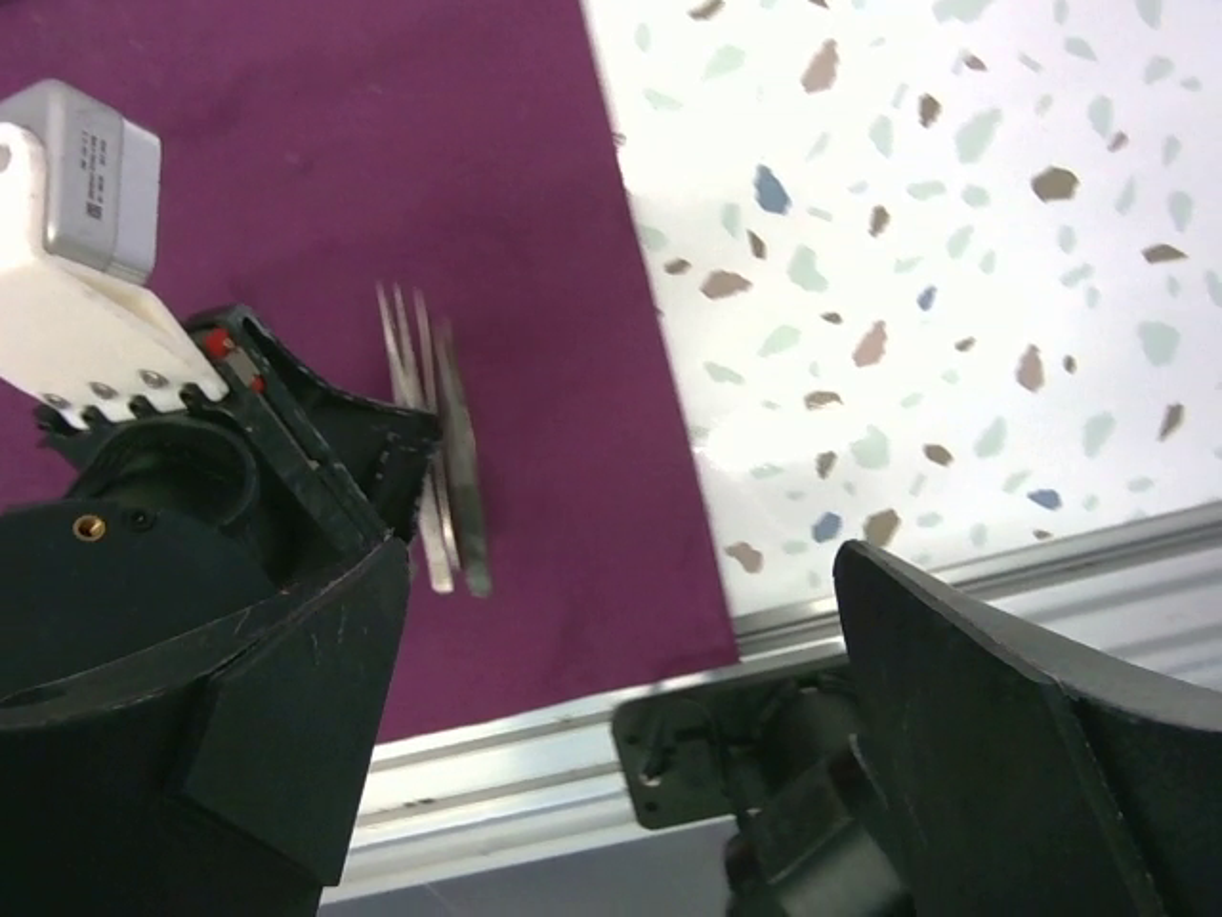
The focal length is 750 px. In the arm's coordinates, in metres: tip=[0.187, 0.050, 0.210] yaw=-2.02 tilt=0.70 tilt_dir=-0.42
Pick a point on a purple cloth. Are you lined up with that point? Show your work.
Purple cloth: at (358, 142)
Going straight down, the gripper lands at: (635, 430)
Offset right in the image ~ -0.119 m
Offset up in the image ~ 0.124 m
Image right, in the arm's axes = (cos(yaw), sin(yaw)) = (cos(-2.02), sin(-2.02)) = (-0.434, -0.901)
Image up, in the arm's axes = (-sin(yaw), cos(yaw)) = (0.901, -0.434)
Move = offset right * image right + offset up * image up = -0.119 * (-0.434, -0.901) + 0.124 * (0.901, -0.434) = (0.163, 0.053) m
Target = tip + move = (0.187, 0.050) + (0.163, 0.053) = (0.350, 0.103) m
Length of the move = sqrt(0.163**2 + 0.053**2) = 0.171 m
Lined up (within 0.02 m)? 0.171 >= 0.02, so no
